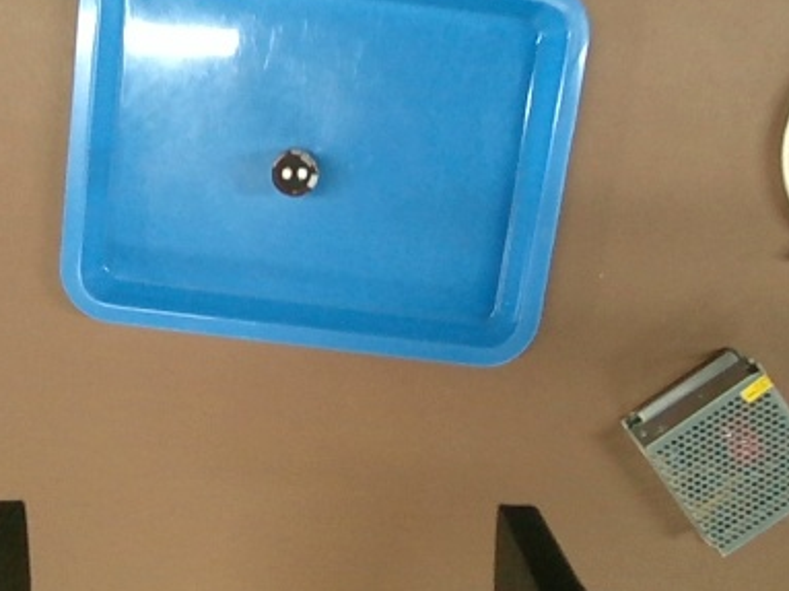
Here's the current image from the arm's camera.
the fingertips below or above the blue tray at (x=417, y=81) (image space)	Below.
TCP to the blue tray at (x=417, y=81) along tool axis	16 in.
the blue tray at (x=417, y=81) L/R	Right.
